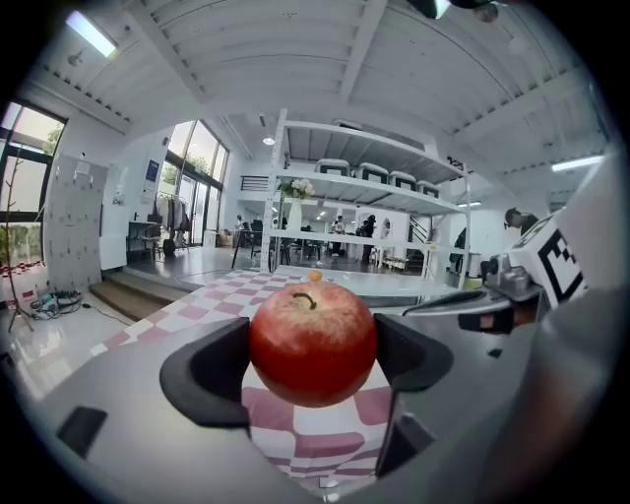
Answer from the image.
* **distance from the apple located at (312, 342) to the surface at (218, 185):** 665.2 centimetres
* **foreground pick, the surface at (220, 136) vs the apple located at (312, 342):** the apple located at (312, 342)
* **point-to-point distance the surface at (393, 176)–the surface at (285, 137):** 103.0 centimetres
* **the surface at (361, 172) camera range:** 115.7 centimetres
